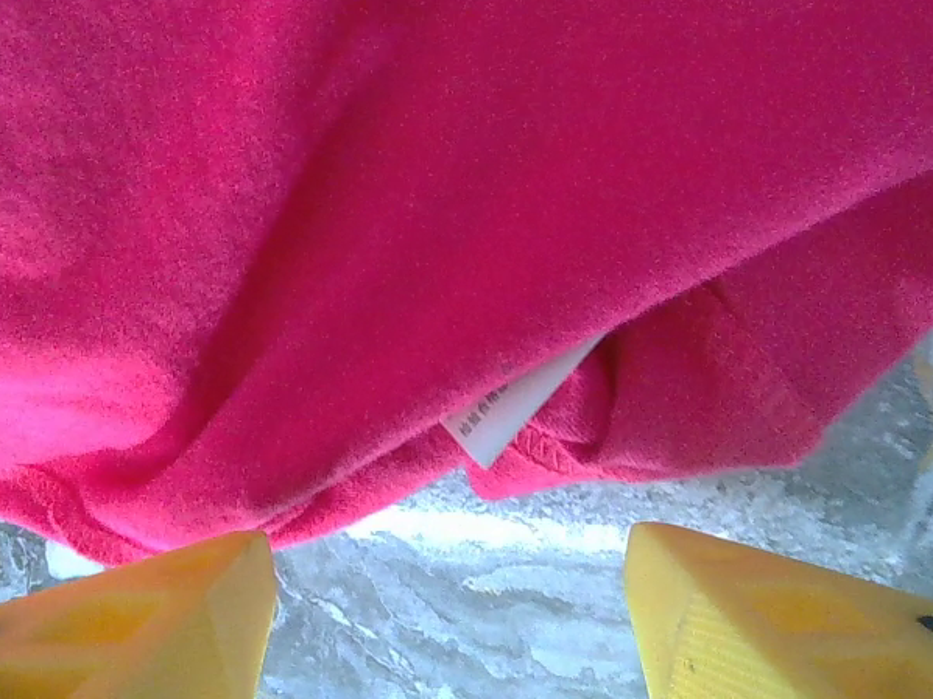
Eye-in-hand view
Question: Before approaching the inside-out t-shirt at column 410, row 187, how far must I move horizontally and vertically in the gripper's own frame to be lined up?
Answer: 6mm left, then 51mm up

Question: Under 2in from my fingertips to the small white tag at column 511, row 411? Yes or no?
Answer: yes

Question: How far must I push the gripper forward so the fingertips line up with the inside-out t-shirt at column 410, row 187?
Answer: about 25mm

